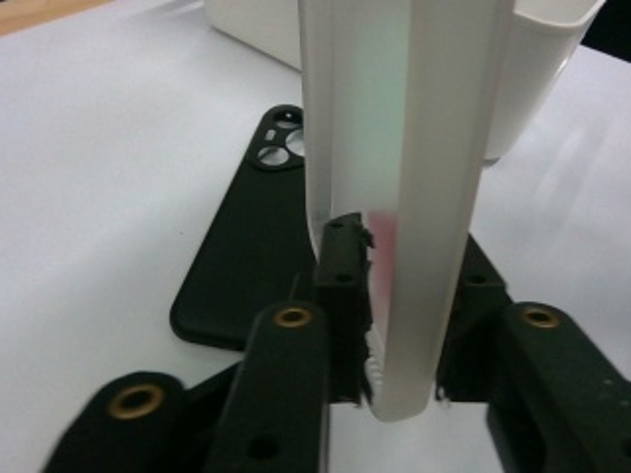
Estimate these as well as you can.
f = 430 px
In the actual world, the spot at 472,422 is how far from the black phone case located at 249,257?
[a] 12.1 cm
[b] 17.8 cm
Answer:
a
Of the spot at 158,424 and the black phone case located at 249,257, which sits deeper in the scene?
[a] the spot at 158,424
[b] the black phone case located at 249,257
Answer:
b
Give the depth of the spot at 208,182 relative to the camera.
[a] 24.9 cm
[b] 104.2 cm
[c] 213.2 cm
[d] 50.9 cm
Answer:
a
